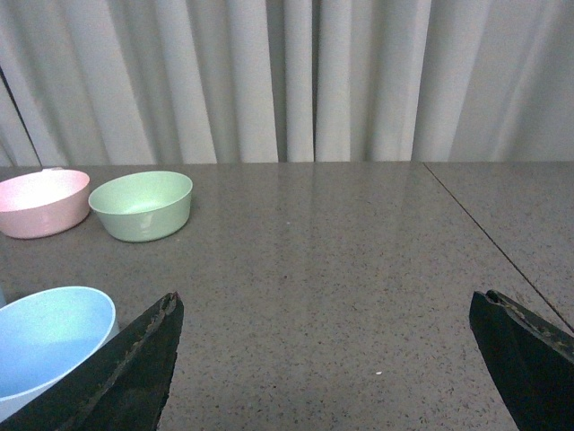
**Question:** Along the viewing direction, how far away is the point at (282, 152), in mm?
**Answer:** 661 millimetres

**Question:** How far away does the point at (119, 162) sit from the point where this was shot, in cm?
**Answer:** 64.2 centimetres

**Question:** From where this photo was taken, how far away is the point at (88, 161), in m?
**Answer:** 0.657 metres

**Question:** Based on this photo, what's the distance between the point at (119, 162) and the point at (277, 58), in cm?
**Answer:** 33.4 centimetres

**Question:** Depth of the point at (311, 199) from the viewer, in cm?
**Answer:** 50.6 centimetres

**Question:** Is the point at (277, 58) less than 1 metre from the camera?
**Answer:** yep

